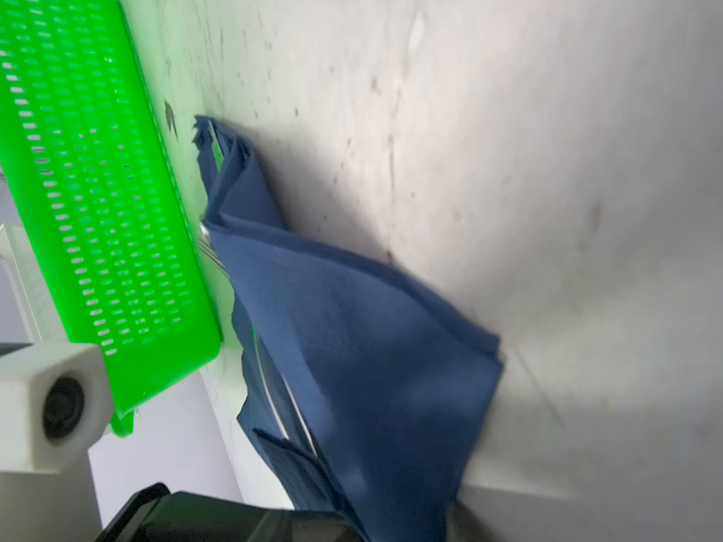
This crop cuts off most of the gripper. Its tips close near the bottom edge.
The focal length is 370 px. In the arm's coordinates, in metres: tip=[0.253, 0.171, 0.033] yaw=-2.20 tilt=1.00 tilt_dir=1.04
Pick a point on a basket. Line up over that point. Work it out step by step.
Basket: at (45, 50)
Going straight down, the gripper lands at: (395, 502)
Gap right in the image: about -0.334 m
Gap up in the image: about 0.104 m
Image right, in the arm's axes = (cos(yaw), sin(yaw)) = (cos(-2.20), sin(-2.20)) = (-0.589, -0.808)
Image up, in the arm's axes = (-sin(yaw), cos(yaw)) = (0.808, -0.589)
Move = gap right * image right + gap up * image up = -0.334 * (-0.589, -0.808) + 0.104 * (0.808, -0.589) = (0.281, 0.209) m
New position = tip + move = (0.253, 0.171) + (0.281, 0.209) = (0.534, 0.380) m
Length of the move = sqrt(0.281^2 + 0.209^2) = 0.350 m
Lined up before the move (within 0.02 m)? 0.350 >= 0.02, so no
